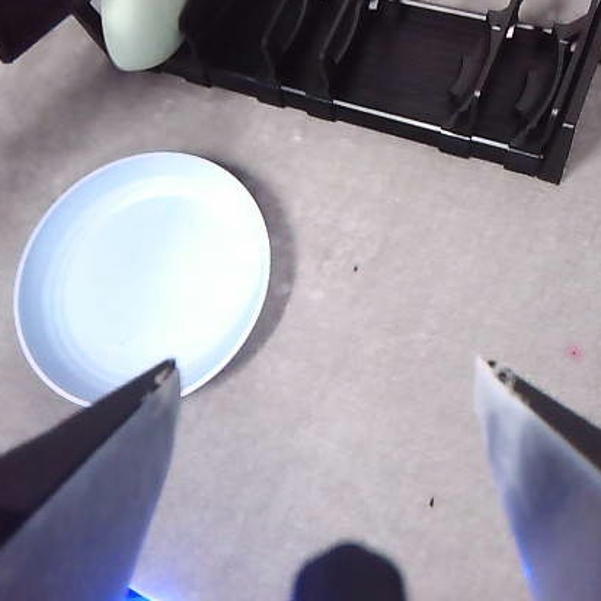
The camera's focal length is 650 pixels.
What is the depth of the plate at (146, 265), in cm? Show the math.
Actual span ≈ 19.1 cm
Opposite edges: (15, 289), (269, 263)
Span in the image = √((269 − 15)² + (289 − 263)²) = 255 px
Distance = focal length × actual span / span in the image = 650 × 19.1 / 255 = 48.7 cm
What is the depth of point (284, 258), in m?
0.495
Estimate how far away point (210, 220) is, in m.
0.516
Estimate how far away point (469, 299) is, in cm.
45.8
